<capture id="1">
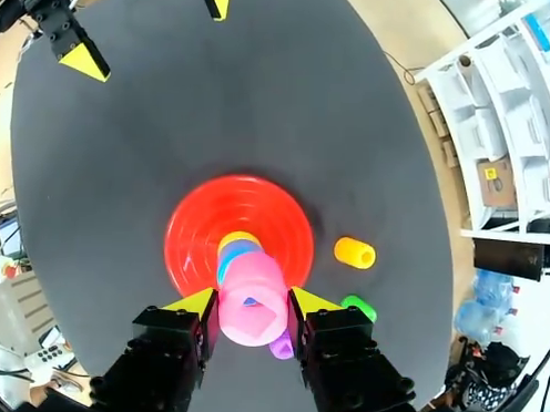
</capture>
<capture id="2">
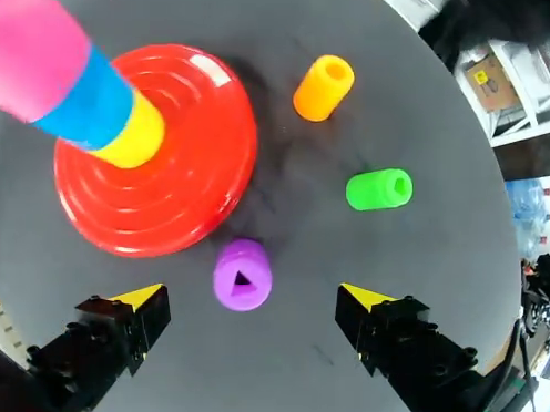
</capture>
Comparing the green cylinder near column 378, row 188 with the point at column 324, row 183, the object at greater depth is the point at column 324, row 183.
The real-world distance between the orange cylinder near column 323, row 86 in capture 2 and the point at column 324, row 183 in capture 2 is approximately 7.2 centimetres.
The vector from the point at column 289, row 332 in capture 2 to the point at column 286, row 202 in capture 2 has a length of 10.5 centimetres.
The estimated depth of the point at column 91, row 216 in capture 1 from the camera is 23.2 centimetres.
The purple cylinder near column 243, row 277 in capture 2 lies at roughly 11.7 centimetres from the camera.
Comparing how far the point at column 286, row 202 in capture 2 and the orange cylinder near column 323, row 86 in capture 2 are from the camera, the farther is the point at column 286, row 202 in capture 2.
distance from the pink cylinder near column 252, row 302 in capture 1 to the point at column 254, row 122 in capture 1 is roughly 22.9 centimetres
